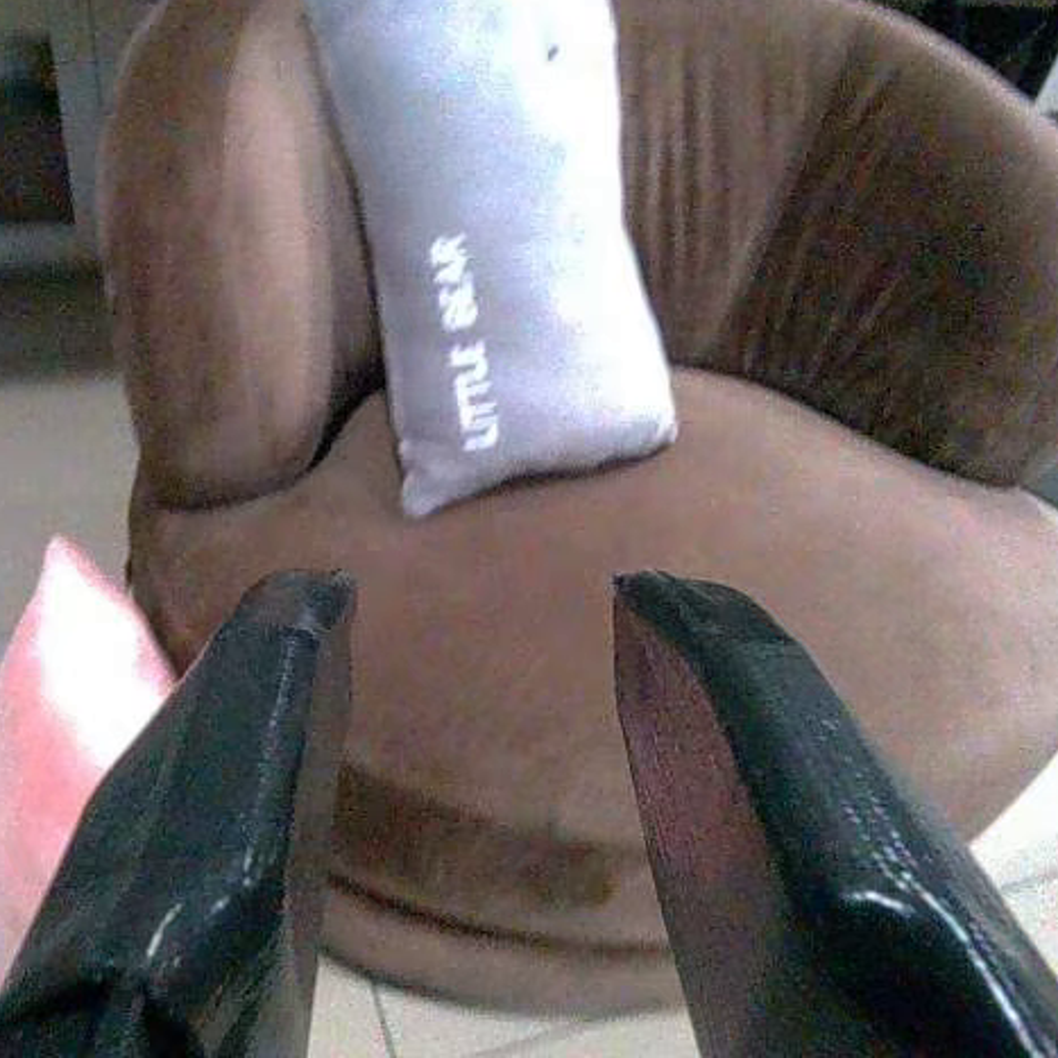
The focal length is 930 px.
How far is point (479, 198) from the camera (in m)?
0.650
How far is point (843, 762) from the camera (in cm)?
6.3
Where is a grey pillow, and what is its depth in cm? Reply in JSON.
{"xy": [472, 78], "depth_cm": 64.7}
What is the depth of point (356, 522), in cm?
68.1
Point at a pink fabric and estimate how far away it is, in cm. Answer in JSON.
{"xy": [82, 678], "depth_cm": 58.9}
